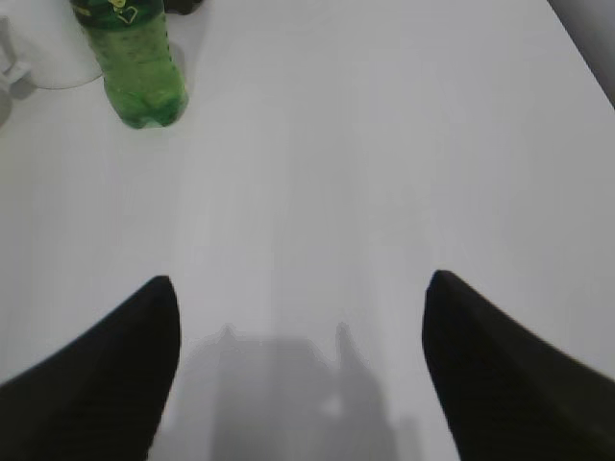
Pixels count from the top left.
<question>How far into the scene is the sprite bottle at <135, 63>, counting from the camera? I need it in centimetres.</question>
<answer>Close to 31cm.</answer>
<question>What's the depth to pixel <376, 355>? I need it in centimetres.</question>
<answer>The depth is 25cm.</answer>
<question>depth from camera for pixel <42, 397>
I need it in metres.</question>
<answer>Approximately 0.07m.</answer>
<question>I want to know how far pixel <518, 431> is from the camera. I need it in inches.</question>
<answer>It's roughly 3in from the lens.</answer>
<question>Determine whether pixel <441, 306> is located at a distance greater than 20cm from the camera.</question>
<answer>No.</answer>
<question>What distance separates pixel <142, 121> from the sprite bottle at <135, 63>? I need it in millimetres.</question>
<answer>approx 51mm</answer>
